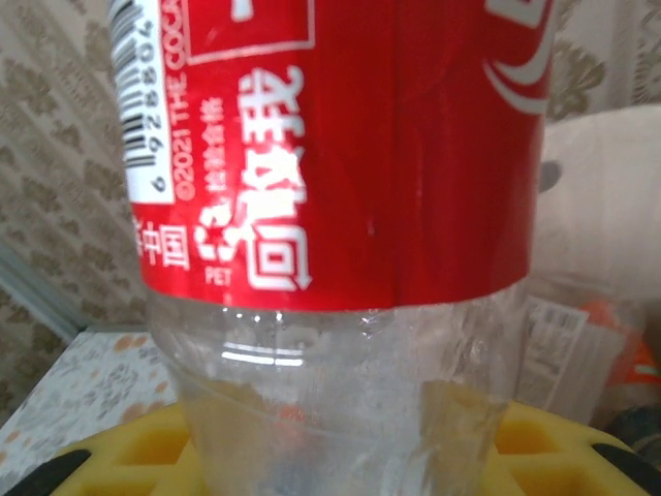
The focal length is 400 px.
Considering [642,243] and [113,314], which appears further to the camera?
[113,314]

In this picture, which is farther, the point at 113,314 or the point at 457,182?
the point at 113,314

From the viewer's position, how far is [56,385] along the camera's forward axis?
0.723 m

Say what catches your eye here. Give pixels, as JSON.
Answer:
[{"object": "clear Coca-Cola bottle", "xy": [341, 207]}]

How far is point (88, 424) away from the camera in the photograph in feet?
2.063

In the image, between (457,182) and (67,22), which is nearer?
(457,182)

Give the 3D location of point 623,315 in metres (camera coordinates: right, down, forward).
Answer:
(0.249, 0.058, 0.342)

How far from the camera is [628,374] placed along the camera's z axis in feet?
1.020

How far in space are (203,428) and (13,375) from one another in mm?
948

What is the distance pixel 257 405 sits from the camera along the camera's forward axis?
0.189 ft

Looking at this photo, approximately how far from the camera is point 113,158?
0.530m

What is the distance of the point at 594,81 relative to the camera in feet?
1.107

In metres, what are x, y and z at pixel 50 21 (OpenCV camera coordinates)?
(-0.297, -0.237, 0.418)

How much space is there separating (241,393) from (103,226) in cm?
67.7

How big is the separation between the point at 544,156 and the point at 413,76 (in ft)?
0.966

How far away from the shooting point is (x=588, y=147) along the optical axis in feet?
0.967

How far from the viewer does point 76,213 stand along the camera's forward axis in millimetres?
628

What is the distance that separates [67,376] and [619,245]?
0.864 metres
